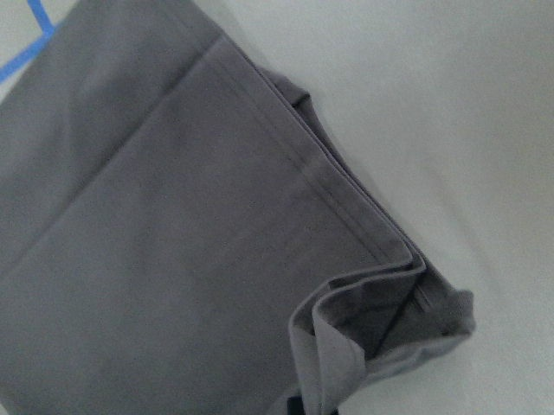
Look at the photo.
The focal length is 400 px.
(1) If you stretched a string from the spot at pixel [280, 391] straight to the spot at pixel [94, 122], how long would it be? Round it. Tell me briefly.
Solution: It's about 22 cm.
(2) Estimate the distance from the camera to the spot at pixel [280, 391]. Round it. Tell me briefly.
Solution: Looks like 25 cm.
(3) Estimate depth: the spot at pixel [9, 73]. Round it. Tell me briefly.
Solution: Its depth is about 30 cm.
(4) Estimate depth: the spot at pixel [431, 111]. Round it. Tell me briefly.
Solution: Maybe 24 cm.
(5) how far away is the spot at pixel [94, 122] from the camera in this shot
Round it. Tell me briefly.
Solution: 28 cm, roughly.
